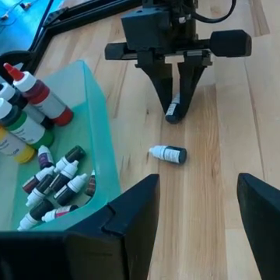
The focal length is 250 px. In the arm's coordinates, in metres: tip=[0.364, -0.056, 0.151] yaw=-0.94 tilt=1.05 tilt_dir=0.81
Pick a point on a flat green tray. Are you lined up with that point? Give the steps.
Flat green tray: at (95, 117)
Where the gripper would land if it went straight down: (241, 266)
Gap right in the image: about -0.154 m
Gap up in the image: about 0.177 m
Image right, in the arm's axes = (cos(yaw), sin(yaw)) = (cos(-0.94), sin(-0.94)) = (0.590, -0.808)
Image up, in the arm's axes = (-sin(yaw), cos(yaw)) = (0.808, 0.590)
Move = gap right * image right + gap up * image up = -0.154 * (0.590, -0.808) + 0.177 * (0.808, 0.590) = (0.052, 0.229) m
Goal = tip + move = (0.364, -0.056) + (0.052, 0.229) = (0.416, 0.173) m
Length of the move = sqrt(0.052^2 + 0.229^2) = 0.235 m
Lined up (within 0.02 m)? 0.235 >= 0.02, so no
